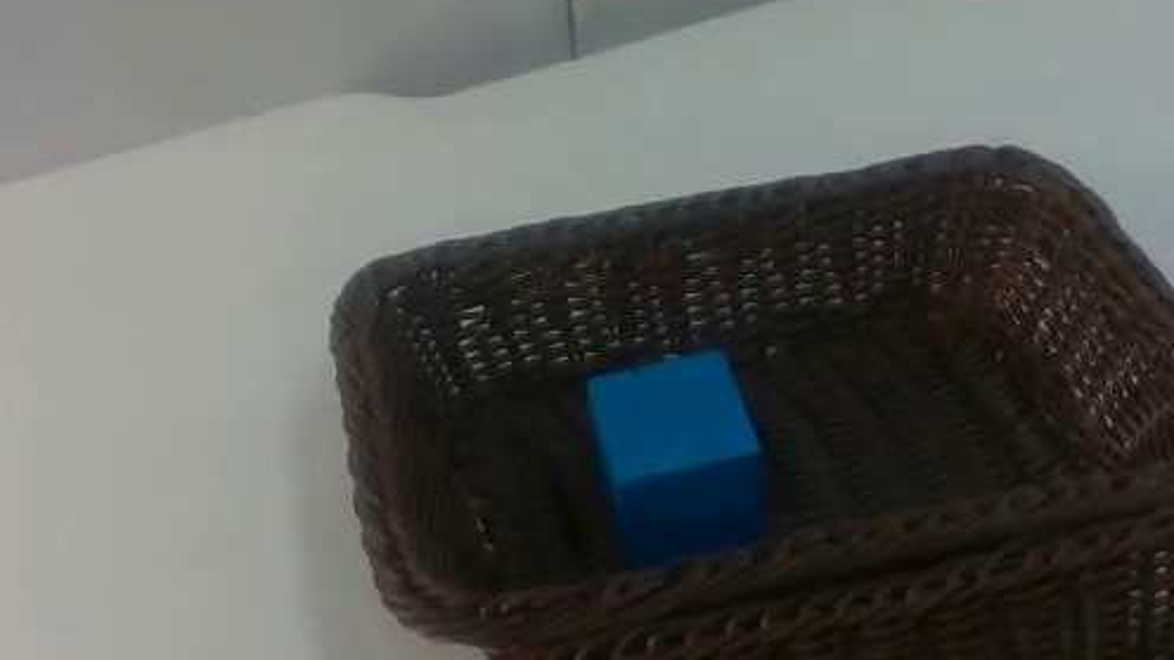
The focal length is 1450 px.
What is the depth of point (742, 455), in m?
0.472
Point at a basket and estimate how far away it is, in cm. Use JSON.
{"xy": [966, 365], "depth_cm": 57.7}
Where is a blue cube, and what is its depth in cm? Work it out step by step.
Position in the image: (678, 441)
Opposite edges: (608, 476), (755, 441)
Span in the image = √((755 − 608)² + (476 − 441)²) = 151 px
Physical span ≈ 5.0 cm
Distance = focal length × physical span / span in the image = 1450 × 5.0 / 151 = 48.0 cm
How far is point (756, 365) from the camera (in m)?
0.581
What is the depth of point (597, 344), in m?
0.571
